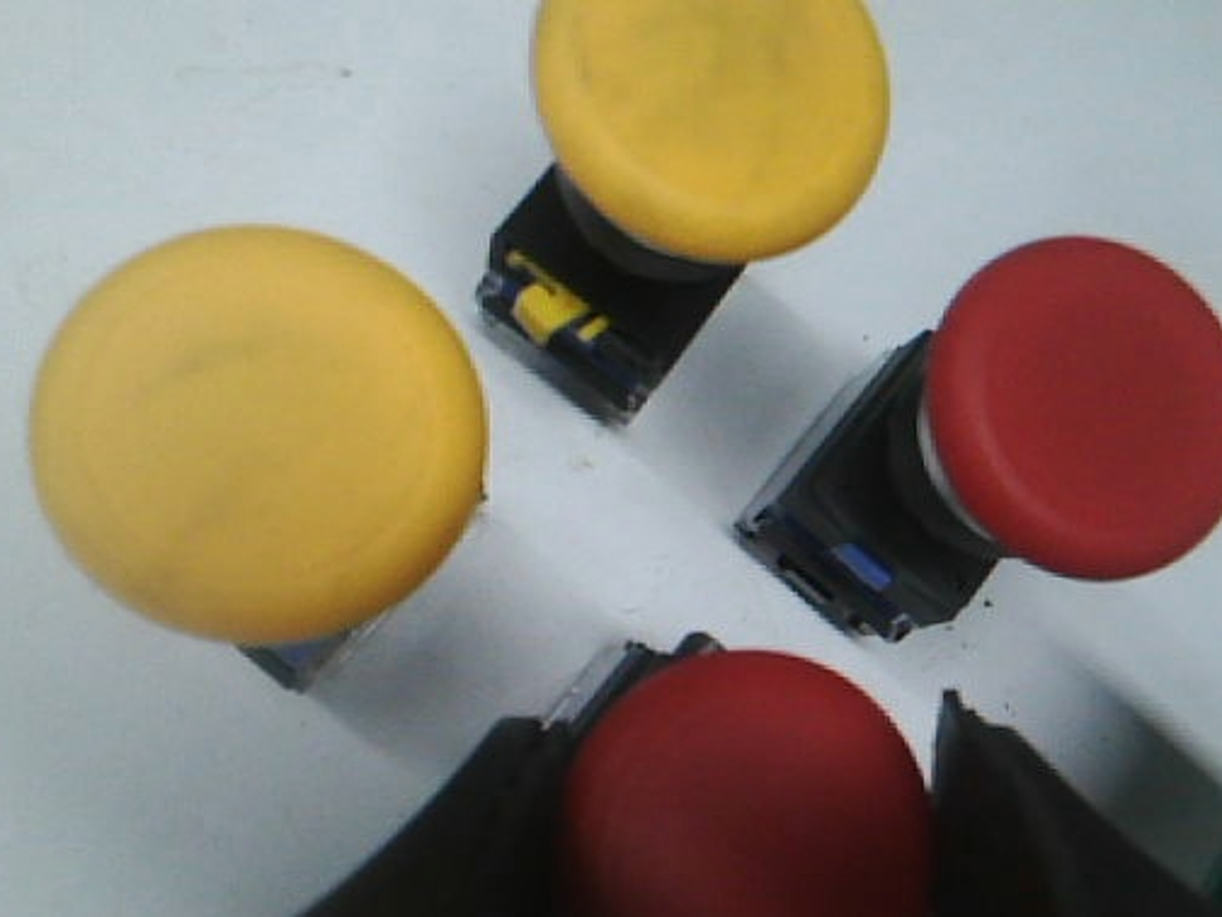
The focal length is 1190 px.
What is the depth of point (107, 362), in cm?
10.3
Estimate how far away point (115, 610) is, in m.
0.168
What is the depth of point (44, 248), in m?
0.172
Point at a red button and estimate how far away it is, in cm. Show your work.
Pixel: (1082, 389)
Edges: (1087, 238), (1087, 576)
Apparent size = 576 - 238 = 338 px
Real size ≈ 3.7 cm
Distance from the camera = focal length × real size / apparent size = 1190 × 3.7 / 338 = 13.0 cm
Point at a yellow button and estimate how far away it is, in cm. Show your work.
Pixel: (258, 425)
Edges: (259, 226), (259, 641)
Apparent size = 641 - 226 = 415 px
Real size ≈ 3.8 cm
Distance from the camera = focal length × real size / apparent size = 1190 × 3.8 / 415 = 10.9 cm
